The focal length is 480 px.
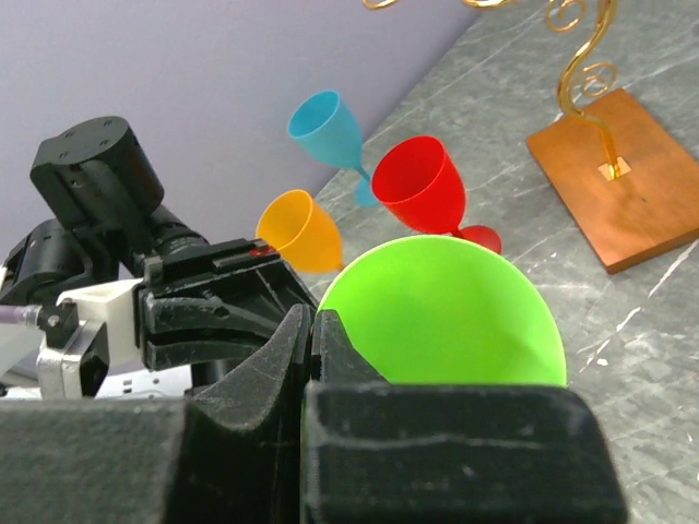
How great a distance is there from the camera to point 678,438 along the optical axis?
1.271 ft

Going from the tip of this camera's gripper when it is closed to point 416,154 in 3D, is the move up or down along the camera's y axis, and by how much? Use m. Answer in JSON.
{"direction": "up", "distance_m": 0.131}

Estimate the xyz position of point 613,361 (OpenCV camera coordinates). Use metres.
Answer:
(0.242, 0.092, 0.441)

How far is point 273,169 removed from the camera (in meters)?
0.78

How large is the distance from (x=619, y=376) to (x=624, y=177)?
209 mm

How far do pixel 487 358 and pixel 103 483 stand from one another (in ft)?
0.57

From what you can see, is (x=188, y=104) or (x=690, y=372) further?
(x=188, y=104)

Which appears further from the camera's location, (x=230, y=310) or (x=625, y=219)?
(x=625, y=219)

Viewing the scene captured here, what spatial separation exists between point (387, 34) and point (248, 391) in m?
0.80

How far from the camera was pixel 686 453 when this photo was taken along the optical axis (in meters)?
0.38

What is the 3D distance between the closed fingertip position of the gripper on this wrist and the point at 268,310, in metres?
0.17

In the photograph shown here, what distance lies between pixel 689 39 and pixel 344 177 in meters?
0.49

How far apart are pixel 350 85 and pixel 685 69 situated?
453mm

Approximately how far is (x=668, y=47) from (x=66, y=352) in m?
0.70

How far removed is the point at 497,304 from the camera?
17.6 centimetres

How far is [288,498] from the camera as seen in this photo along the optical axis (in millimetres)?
63

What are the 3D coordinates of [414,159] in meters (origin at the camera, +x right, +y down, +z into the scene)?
(0.068, -0.108, 0.504)

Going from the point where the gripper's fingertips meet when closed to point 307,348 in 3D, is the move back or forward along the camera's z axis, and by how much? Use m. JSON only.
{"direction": "back", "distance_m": 0.043}

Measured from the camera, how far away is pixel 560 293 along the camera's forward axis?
1.639 ft

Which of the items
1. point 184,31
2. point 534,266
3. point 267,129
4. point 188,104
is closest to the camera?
point 534,266

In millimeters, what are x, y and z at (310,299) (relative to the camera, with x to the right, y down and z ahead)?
(-27, 26, 331)

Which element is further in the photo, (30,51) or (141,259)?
(30,51)

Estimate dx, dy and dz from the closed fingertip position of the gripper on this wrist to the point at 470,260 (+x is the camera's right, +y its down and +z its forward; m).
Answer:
(0.054, -0.019, 0.023)

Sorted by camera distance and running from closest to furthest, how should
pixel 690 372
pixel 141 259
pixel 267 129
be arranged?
pixel 141 259, pixel 690 372, pixel 267 129

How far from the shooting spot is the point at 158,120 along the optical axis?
64.7cm

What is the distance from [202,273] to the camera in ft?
1.01

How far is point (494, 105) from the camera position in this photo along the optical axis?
691 millimetres
